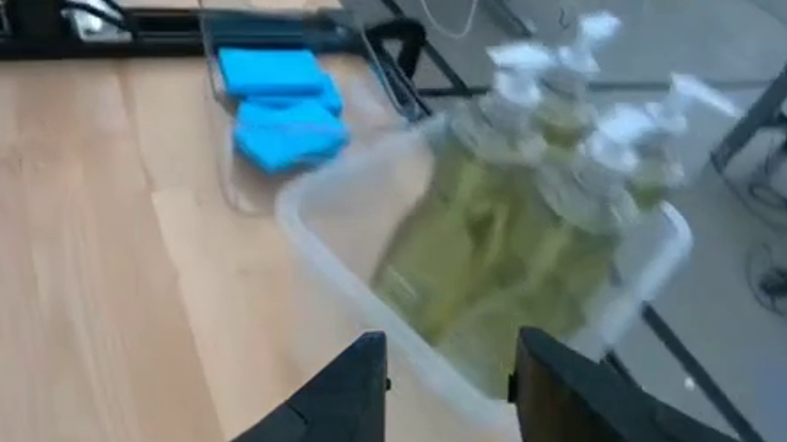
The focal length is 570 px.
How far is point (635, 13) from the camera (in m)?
3.778
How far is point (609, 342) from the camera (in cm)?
31.4
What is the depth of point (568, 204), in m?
0.302
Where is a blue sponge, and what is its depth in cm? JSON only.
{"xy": [287, 137], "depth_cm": 56.2}
